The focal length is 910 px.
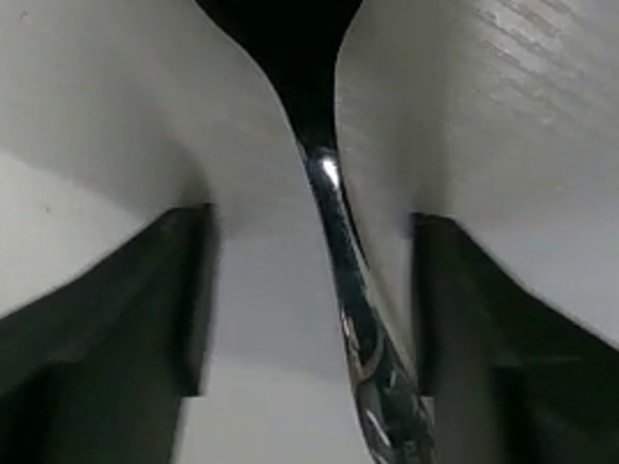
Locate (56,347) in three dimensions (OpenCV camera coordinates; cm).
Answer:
(-2.5, 1.1, 9.1)

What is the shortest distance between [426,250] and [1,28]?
7.2 centimetres

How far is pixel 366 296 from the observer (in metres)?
0.16

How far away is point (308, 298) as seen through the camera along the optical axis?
0.545ft

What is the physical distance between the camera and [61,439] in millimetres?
87

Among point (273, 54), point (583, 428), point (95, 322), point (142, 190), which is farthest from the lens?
point (142, 190)

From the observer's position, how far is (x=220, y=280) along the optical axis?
6.37 inches

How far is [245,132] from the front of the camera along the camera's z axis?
135 mm

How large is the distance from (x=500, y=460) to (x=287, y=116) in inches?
2.60

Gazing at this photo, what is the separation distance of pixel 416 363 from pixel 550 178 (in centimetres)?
5.3

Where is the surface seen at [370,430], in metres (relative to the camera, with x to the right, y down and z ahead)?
(0.013, 0.041, 0.196)

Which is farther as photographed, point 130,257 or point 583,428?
point 130,257

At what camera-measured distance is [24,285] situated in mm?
162

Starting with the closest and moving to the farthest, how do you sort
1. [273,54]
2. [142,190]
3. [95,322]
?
[95,322] → [273,54] → [142,190]

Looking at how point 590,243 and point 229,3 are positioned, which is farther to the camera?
point 590,243

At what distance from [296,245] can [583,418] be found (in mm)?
92

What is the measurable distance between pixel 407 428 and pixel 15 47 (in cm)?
11.5

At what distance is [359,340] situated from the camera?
0.17 metres

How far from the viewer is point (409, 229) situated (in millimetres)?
153

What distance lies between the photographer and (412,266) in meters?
0.16

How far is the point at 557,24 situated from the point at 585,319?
0.234ft

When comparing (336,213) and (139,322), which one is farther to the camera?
(336,213)

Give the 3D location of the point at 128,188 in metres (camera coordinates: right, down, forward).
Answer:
(-0.028, -0.007, 0.144)
